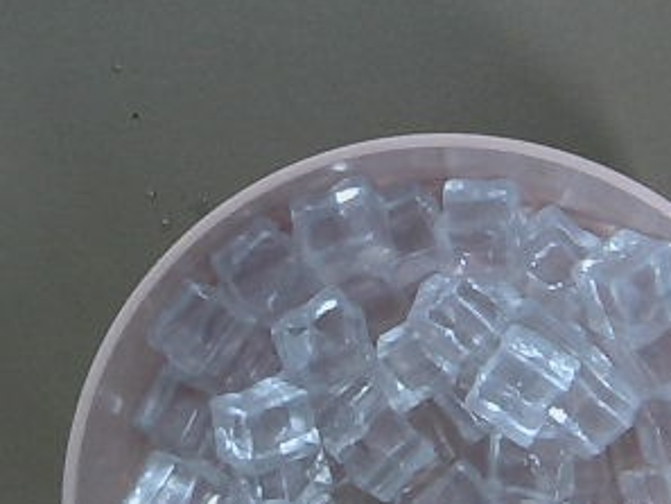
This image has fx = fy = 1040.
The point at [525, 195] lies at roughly 11.7 in from the camera.
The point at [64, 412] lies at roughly 14.7 in from the camera.
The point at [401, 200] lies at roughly 11.7 in from the camera.
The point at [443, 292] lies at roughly 12.1 in from the camera.
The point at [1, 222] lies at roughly 14.6 in from the camera.
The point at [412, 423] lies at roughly 12.8 in from the camera.
